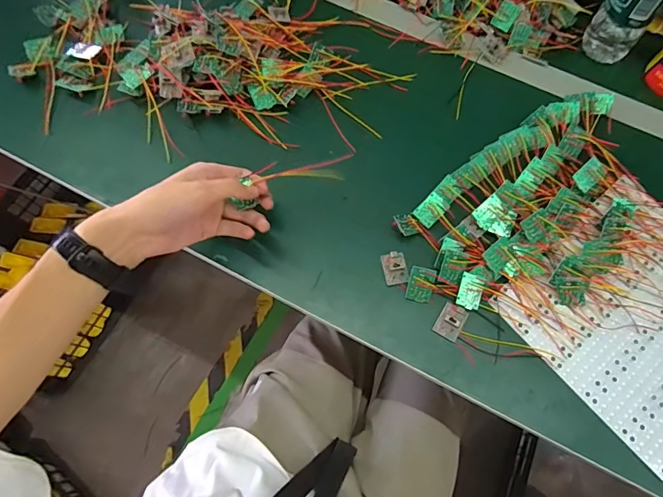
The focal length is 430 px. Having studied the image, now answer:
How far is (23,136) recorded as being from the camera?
0.580m

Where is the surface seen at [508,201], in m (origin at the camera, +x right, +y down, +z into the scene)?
(0.197, -0.052, 0.465)

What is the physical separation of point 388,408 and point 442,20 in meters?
0.528

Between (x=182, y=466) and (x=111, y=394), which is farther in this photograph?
(x=111, y=394)

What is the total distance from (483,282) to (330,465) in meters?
0.270

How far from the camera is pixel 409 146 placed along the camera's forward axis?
0.530 m

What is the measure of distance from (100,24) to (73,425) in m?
0.974

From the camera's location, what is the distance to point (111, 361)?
1.201 m

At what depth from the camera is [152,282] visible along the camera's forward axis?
4.125ft

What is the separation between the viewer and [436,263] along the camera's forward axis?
459mm

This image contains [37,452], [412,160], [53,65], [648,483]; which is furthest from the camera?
[37,452]

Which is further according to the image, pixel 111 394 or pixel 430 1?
pixel 111 394

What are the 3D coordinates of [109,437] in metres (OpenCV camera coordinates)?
(-0.544, 0.467, 1.130)

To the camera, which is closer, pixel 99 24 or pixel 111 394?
pixel 99 24

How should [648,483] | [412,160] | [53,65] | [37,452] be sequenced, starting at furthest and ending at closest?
[37,452] → [53,65] → [412,160] → [648,483]

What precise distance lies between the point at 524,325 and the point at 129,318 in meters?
1.095

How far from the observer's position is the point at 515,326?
0.442m

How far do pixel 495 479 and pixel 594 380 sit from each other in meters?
0.757

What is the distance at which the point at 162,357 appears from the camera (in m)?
1.199

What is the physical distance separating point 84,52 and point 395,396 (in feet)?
1.968

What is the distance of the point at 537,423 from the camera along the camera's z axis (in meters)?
0.412

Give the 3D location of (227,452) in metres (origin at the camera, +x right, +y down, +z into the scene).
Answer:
(-0.117, 0.233, 0.508)

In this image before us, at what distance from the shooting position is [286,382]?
57.8cm
